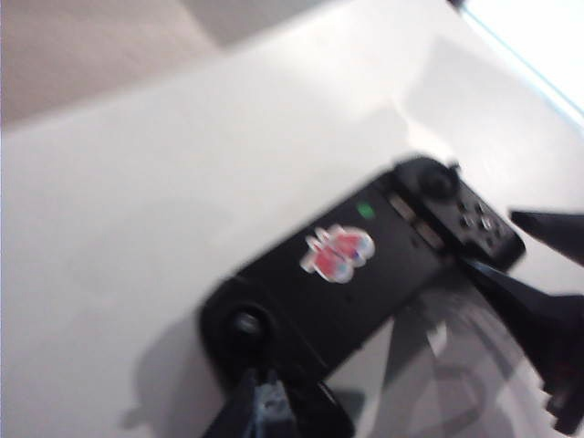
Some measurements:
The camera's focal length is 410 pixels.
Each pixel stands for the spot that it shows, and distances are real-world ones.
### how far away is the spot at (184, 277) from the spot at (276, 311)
It's about 7.0 cm.

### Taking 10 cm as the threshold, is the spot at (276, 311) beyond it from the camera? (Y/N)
Y

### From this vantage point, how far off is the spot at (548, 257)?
34.5 cm, roughly.

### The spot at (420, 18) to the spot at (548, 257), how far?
approx 26.9 cm

